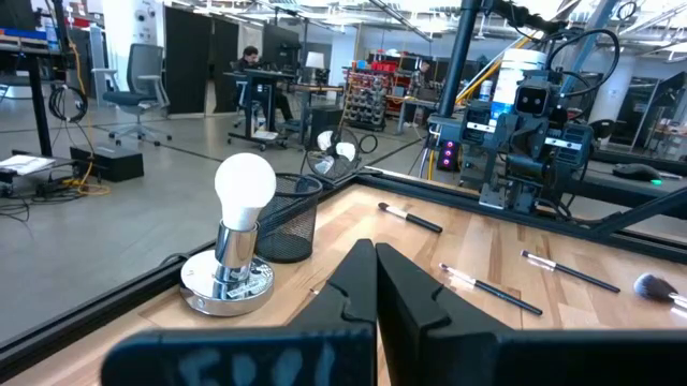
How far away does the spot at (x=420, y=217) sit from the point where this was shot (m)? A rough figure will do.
0.51 meters

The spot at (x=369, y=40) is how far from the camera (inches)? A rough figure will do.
158 inches

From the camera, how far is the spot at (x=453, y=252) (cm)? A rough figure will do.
43 centimeters

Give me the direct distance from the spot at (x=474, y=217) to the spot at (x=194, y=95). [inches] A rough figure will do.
157 inches

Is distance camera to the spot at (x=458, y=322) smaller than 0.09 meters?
yes

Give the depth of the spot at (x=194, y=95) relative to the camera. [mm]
3858 millimeters

